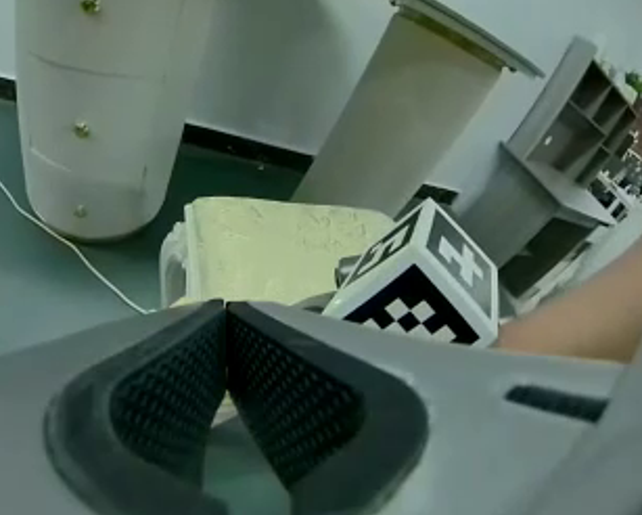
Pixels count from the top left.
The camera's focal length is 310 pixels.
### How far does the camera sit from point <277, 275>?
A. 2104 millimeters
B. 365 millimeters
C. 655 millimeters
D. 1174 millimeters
B

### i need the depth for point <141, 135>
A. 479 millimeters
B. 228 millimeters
A

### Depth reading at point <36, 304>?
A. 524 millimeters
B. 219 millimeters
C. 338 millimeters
A

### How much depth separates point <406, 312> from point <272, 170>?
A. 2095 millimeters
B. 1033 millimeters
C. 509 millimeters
B

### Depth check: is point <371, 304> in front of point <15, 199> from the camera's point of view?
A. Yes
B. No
A

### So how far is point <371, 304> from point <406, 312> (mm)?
17 millimeters

